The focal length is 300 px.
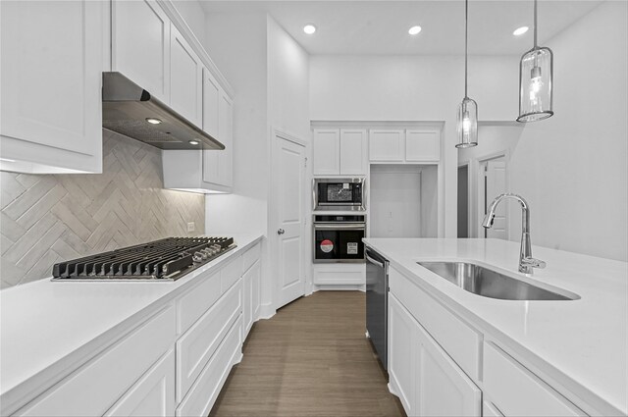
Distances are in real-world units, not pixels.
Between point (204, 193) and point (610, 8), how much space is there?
4.67 meters

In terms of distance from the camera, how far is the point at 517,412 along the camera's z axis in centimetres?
71

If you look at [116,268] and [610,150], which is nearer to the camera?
[116,268]

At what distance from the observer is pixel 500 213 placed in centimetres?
507

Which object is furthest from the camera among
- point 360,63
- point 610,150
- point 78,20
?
point 360,63

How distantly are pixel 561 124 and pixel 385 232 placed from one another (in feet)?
8.72

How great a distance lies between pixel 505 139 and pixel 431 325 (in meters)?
4.60

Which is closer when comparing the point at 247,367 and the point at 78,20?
the point at 78,20

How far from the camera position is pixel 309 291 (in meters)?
4.13

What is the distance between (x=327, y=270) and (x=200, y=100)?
2.77 meters

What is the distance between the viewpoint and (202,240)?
7.49 ft

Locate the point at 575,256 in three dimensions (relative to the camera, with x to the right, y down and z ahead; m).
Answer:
(1.55, 0.29, 1.79)

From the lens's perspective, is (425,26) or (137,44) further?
(425,26)

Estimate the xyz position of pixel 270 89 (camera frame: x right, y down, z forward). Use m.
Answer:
(-0.49, -1.33, 3.37)

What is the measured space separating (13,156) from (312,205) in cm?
345

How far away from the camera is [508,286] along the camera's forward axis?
145cm

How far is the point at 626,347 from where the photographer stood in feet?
2.09

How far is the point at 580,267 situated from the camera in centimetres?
147

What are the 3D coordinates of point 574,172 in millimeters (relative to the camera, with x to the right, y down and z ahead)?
(3089, -430, 3578)

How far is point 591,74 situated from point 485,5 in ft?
4.70

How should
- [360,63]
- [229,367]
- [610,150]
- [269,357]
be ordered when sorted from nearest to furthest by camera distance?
[229,367]
[269,357]
[610,150]
[360,63]

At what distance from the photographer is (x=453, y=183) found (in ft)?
14.1

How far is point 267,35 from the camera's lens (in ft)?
10.9
